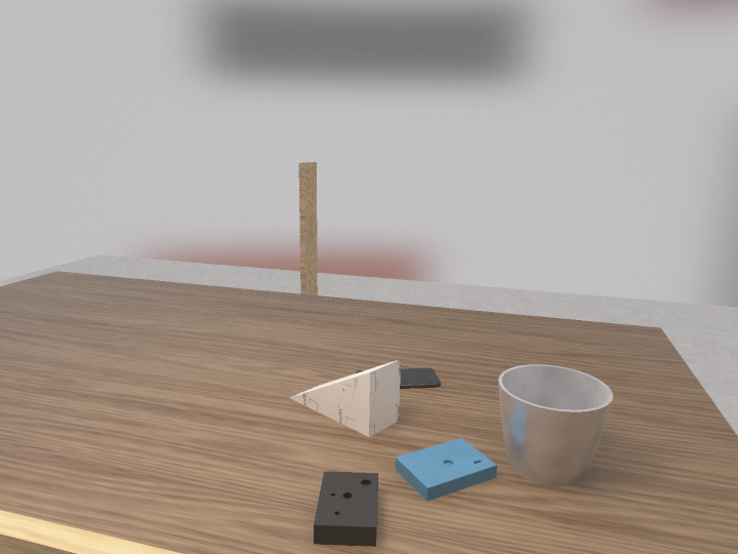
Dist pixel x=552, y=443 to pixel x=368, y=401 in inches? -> 10.2
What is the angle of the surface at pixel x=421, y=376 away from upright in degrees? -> 90
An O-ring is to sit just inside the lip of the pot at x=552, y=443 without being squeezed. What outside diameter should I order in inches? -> 5.3
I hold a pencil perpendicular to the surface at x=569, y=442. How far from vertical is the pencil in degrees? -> 81
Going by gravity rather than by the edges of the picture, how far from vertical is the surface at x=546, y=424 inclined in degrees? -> 7
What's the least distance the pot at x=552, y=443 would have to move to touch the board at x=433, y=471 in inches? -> 1.1
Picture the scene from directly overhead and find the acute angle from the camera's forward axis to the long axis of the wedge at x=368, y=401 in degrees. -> 48
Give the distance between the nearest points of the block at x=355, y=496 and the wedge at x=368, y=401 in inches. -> 5.0
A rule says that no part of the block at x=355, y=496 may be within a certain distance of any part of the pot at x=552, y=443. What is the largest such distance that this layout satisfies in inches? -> 7.0
